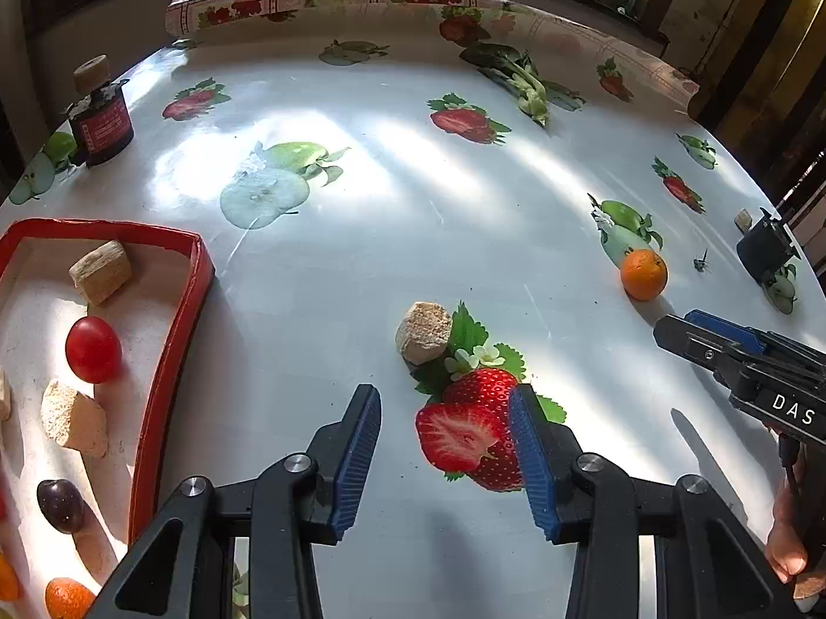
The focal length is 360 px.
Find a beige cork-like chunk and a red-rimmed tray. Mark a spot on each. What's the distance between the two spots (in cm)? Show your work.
Beige cork-like chunk: at (423, 332), depth ≈ 16.1 cm
Red-rimmed tray: at (171, 348), depth ≈ 11.9 cm
Offset in the image plane ≈ 10.3 cm
Depth offset = 16.1 - 11.9 = 4.2 cm
Distance = sqrt(offset in the image plane^2 + depth offset^2) = sqrt(10.3^2 + 4.2^2) = 11.1 cm
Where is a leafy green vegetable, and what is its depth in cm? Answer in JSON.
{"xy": [514, 74], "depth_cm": 36.5}
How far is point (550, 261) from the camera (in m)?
0.228
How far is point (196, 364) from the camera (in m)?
0.144
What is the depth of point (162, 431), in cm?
11.2
